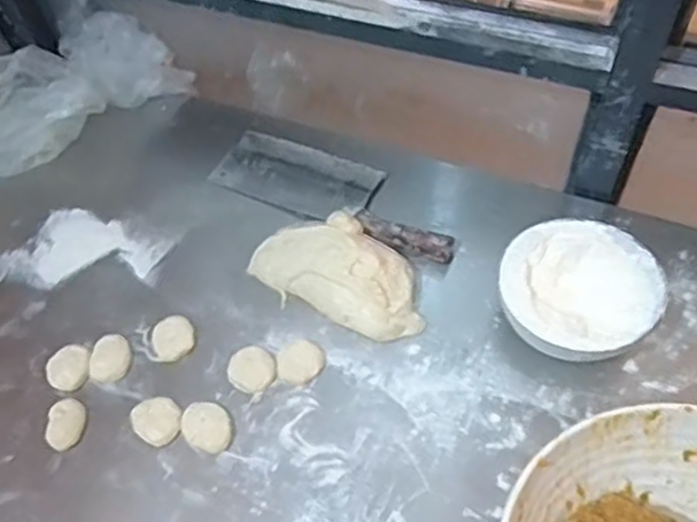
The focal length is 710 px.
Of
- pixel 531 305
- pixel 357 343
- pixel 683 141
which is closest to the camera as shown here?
pixel 531 305

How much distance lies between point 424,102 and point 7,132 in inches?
20.39

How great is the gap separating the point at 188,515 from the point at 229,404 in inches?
4.31

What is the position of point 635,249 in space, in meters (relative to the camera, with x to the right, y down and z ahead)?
(0.260, -0.010, 0.673)

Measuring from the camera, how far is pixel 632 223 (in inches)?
30.40

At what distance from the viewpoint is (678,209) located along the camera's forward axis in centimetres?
85.4

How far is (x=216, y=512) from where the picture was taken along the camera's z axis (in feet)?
2.038

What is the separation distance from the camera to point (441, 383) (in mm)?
679

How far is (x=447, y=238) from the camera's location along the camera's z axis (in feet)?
2.445

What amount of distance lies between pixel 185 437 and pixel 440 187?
39.4cm

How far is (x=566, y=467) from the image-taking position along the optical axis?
0.553 meters

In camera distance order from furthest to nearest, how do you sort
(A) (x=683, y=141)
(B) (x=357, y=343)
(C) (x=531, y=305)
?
(A) (x=683, y=141)
(B) (x=357, y=343)
(C) (x=531, y=305)

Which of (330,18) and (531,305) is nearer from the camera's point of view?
(531,305)

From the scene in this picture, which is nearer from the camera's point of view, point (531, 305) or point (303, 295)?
point (531, 305)

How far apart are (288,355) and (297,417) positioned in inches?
2.55

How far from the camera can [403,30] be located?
722 mm

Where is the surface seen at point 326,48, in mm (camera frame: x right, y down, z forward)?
(-27, -254, 866)

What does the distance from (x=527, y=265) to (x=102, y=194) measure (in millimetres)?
548

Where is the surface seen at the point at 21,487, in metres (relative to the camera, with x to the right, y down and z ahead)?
(-0.305, 0.211, 0.639)

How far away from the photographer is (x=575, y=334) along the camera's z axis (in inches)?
24.57

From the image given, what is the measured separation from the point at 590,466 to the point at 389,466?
0.549 feet

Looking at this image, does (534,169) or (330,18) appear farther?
(534,169)

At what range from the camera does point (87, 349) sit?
0.716 metres
